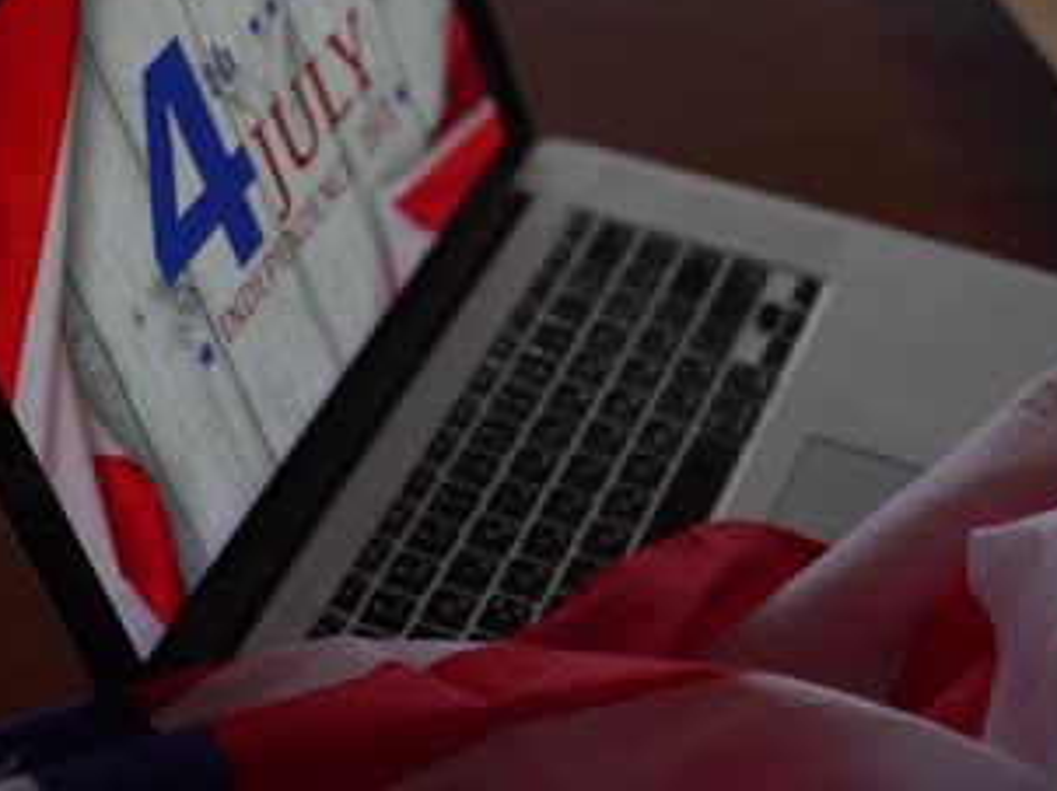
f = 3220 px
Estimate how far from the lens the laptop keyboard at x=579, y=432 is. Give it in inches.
52.2 inches.

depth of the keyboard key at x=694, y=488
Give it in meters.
1.300 meters.

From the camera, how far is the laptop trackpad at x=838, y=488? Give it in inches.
51.0 inches.

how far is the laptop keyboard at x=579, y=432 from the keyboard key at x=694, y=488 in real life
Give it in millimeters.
56 millimeters.

